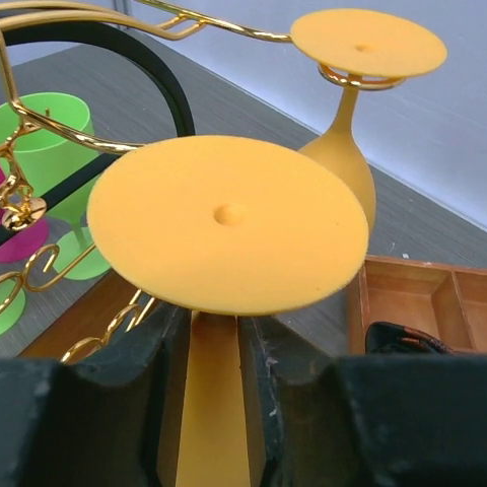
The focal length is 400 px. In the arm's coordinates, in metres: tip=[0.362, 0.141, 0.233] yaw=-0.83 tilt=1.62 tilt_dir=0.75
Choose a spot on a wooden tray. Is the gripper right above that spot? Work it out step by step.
Wooden tray: pixel (486, 311)
Spot straight below the gripper: (212, 295)
Gap right in the picture ~ 0.279 m
Gap up in the picture ~ 0.131 m (measured parallel to the ground, though from here the point appears below the landing spot)
Picture right, in the arm's axes = (cos(yaw), sin(yaw)) = (cos(-0.83), sin(-0.83)) = (0.675, -0.738)
Picture up, in the arm's axes = (-sin(yaw), cos(yaw)) = (0.738, 0.675)
Move = gap right * picture right + gap up * picture up = 0.279 * (0.675, -0.738) + 0.131 * (0.738, 0.675) = (0.285, -0.117) m
Target = tip + move = (0.362, 0.141) + (0.285, -0.117) = (0.647, 0.024) m
Distance to move = sqrt(0.285**2 + (-0.117)**2) = 0.308 m
Lined up (within 0.02 m)? 0.308 >= 0.02, so no
